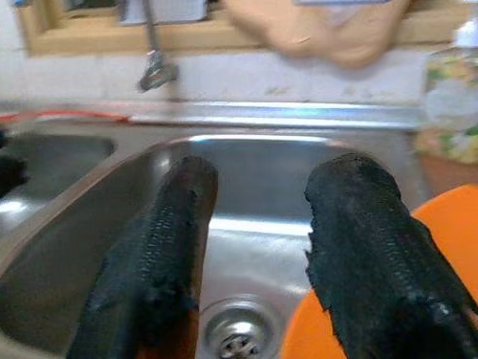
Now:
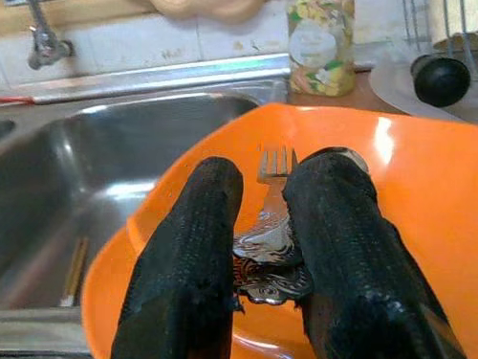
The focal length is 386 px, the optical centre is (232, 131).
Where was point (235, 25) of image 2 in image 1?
[350, 70]
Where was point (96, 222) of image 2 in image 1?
hidden
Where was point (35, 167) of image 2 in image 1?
[133, 190]
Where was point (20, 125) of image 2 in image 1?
[121, 144]
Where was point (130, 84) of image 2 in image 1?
[231, 117]
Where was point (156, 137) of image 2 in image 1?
[254, 176]
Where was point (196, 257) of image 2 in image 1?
on the gripper
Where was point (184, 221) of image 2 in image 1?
on the gripper
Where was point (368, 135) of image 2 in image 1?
out of view
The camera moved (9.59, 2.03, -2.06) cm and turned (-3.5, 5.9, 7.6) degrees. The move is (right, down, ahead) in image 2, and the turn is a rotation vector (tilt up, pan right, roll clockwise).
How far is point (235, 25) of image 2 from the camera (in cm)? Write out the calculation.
Match in image 1: (350, 70)
Lens distortion: small
Corrected for the turn = (350, 70) rotated by (3.5, -5.9, -7.6) degrees = (299, 35)
Parallax in x = 299 - 235 = 64 px
Pixels from centre = 299 - 232 = 67 px
Depth = (focal length * move right - pixels from centre * move ahead) / parallax = (386 * 9.59 - 67 * (-2.06)) / 64 = (3701.74 - (-138.02)) / 64 = 3839.76 / 64 = 60.0 cm
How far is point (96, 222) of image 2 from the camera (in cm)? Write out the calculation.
Match in image 1: hidden, so can't triangulate
Depth by eye: about 57.2 cm
